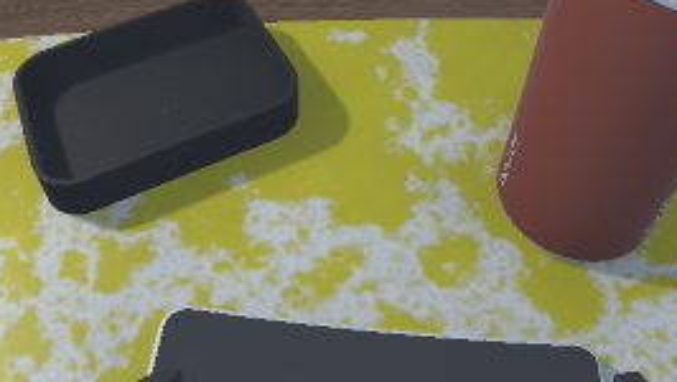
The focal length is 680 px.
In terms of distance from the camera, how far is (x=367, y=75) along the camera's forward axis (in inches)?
11.65

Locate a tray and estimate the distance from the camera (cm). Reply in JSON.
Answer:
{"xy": [153, 100], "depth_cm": 28.0}

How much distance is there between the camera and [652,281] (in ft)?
0.76

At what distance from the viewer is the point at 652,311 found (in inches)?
8.86

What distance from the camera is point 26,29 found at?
4.552 ft

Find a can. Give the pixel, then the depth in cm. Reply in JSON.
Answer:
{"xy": [632, 67], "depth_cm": 16.3}

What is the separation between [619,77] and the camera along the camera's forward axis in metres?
0.17

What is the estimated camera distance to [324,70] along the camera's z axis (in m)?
0.30
